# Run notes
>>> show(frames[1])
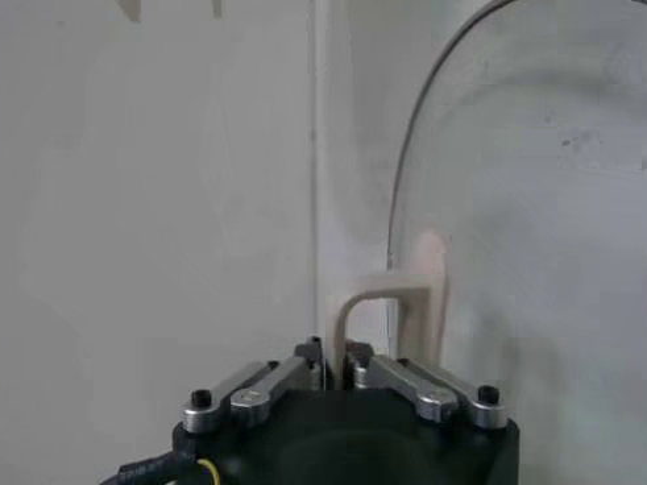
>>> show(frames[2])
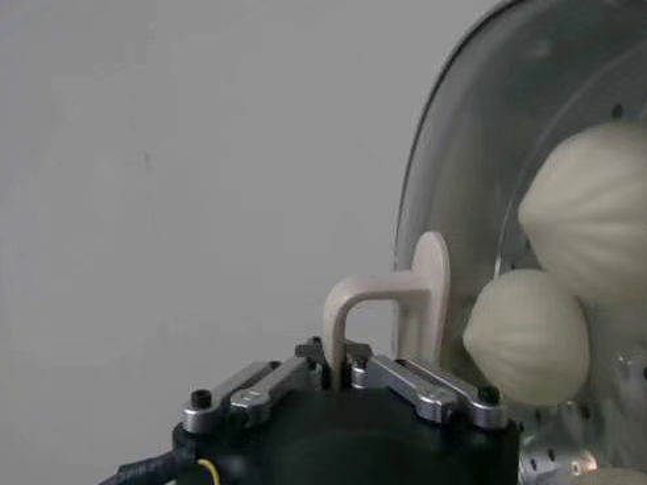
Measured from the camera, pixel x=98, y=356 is 47.9 cm away.
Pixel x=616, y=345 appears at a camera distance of 21.3 cm.
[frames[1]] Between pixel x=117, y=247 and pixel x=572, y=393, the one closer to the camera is pixel x=572, y=393.
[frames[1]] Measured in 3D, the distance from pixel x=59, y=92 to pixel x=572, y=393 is 61.3 cm.
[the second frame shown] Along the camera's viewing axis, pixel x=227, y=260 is 48.2 cm out.
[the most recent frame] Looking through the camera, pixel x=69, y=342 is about 47.4 cm away.
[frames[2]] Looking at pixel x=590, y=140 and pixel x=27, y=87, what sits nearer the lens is pixel x=590, y=140.
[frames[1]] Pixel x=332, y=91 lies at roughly 50.2 cm from the camera.
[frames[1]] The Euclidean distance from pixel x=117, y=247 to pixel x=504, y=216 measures 51.2 cm.
